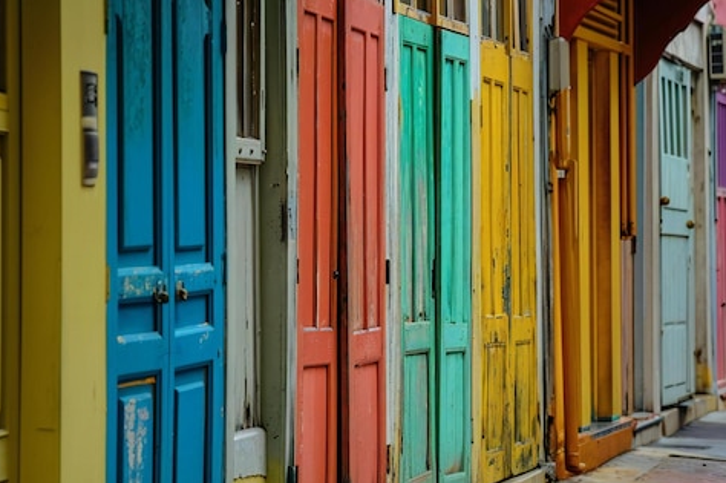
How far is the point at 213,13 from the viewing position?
270 inches

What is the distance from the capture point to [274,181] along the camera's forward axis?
7467 mm

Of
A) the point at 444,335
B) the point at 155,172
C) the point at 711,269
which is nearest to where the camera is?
the point at 155,172

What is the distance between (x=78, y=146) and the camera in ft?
18.4

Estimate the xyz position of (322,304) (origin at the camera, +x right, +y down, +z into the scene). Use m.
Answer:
(-0.17, 0.27, 8.06)

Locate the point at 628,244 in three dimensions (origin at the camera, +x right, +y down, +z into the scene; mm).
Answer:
(1984, 23, 14154)

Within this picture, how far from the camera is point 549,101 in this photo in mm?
11710

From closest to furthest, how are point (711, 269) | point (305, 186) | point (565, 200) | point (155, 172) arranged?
point (155, 172)
point (305, 186)
point (565, 200)
point (711, 269)

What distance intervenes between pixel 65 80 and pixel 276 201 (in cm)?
203

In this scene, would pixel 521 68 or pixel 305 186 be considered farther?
pixel 521 68

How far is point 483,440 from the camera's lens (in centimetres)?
1025

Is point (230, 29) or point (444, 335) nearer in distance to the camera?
point (230, 29)

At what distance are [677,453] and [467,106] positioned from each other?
4.60 metres

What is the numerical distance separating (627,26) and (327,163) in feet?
21.3

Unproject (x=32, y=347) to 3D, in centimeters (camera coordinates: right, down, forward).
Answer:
(-95, 30, 547)

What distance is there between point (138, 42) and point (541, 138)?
224 inches

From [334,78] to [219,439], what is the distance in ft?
6.65

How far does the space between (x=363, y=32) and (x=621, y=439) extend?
5.72m

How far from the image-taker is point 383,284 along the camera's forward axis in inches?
343

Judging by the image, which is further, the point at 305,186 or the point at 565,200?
the point at 565,200

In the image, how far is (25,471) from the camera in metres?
5.44

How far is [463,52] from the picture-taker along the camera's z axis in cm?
995

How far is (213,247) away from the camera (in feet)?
22.3
